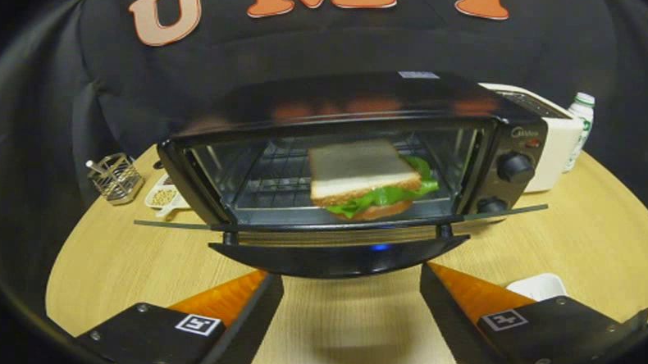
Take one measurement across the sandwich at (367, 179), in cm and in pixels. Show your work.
Real span ≈ 13.0 cm
Endpoints: (311, 186), (431, 173)
Span in the image = sqrt((431 - 311)^2 + (186 - 173)^2) = 121 px
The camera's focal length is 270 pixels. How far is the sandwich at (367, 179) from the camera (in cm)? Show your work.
Distance = focal length * real span / span in the image = 270 * 13.0 / 121 = 29.0 cm
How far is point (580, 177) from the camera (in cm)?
39.3
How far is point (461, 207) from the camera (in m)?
0.275
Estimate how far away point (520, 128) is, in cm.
20.4
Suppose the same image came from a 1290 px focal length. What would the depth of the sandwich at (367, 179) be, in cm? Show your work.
Distance = focal length * real span / span in the image = 1290 * 13.0 / 121 = 138.6 cm
